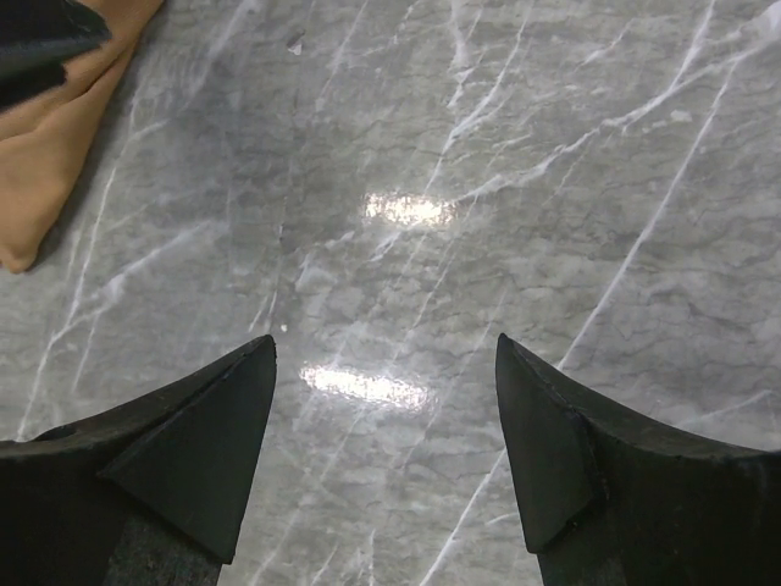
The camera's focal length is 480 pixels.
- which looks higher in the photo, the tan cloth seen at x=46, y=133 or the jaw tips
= the tan cloth seen at x=46, y=133
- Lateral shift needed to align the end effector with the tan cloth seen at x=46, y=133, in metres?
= left by 0.203
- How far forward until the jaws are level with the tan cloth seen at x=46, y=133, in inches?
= 6.5
